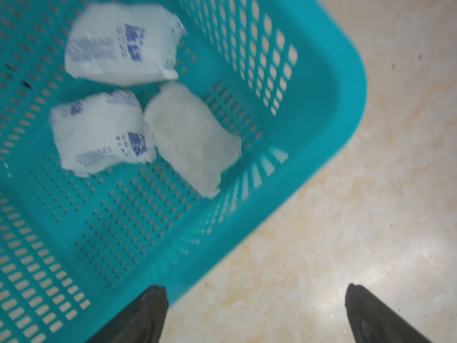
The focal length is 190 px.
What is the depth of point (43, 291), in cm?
19.8
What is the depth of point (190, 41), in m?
0.192
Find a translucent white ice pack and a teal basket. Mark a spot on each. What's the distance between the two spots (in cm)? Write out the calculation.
Translucent white ice pack: pixel (123, 39), depth ≈ 15.8 cm
Teal basket: pixel (74, 242), depth ≈ 22.8 cm
Difference in the image plane ≈ 20.7 cm
Depth difference = 22.8 - 15.8 = 7.0 cm
Total distance = √(difference in the image plane² + depth difference²) = √(20.7² + 7.0²) = 21.9 cm
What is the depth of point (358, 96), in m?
0.095
